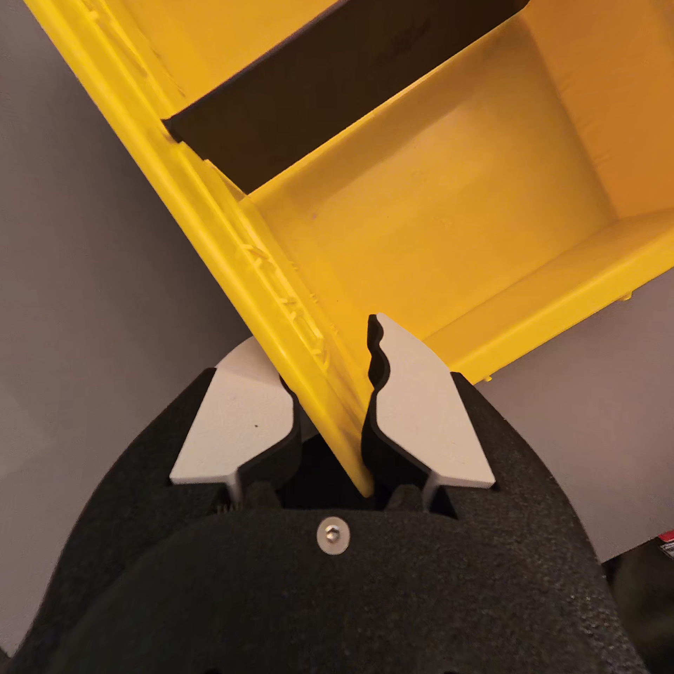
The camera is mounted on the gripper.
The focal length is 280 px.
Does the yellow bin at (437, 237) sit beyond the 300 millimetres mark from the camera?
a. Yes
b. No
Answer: b
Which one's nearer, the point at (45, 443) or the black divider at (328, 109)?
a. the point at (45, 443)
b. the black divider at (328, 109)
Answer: b
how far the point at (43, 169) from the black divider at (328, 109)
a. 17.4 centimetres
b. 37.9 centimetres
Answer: a
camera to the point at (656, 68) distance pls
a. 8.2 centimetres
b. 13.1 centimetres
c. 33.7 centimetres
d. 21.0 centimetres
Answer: b
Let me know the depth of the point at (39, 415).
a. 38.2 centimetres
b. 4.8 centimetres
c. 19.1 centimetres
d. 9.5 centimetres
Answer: c
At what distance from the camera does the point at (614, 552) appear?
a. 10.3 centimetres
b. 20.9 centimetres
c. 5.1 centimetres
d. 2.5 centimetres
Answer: b
